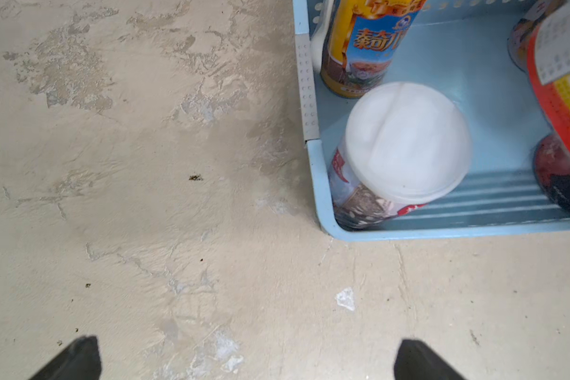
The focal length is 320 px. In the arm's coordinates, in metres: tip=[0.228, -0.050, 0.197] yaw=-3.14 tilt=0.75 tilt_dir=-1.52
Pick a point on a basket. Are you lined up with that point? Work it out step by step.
Basket: pixel (451, 55)
Spot straight below the gripper: (262, 301)
Error right in the image ~ 0.186 m
Error up in the image ~ 0.211 m
Image right, in the arm's axes = (cos(yaw), sin(yaw)) = (cos(-3.14), sin(-3.14)) = (-1.000, -0.002)
Image up, in the arm's axes = (-sin(yaw), cos(yaw)) = (0.002, -1.000)
Move = error right * image right + error up * image up = 0.186 * (-1.000, -0.002) + 0.211 * (0.002, -1.000) = (-0.186, -0.211) m
Target = tip + move = (0.228, -0.050) + (-0.186, -0.211) = (0.042, -0.261) m
Distance to move = sqrt((-0.186)**2 + (-0.211)**2) = 0.281 m
Lined up (within 0.02 m)? 0.281 >= 0.02, so no
